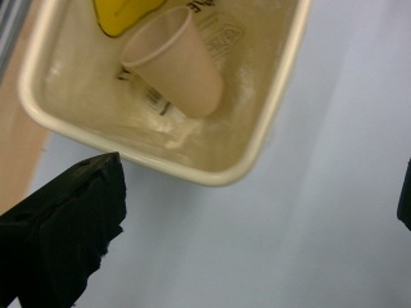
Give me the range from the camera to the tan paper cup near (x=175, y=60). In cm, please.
22.5 cm, roughly.

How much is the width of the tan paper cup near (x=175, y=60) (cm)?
My estimate is 6.3 cm.

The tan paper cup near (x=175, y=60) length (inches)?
3.8 in or so.

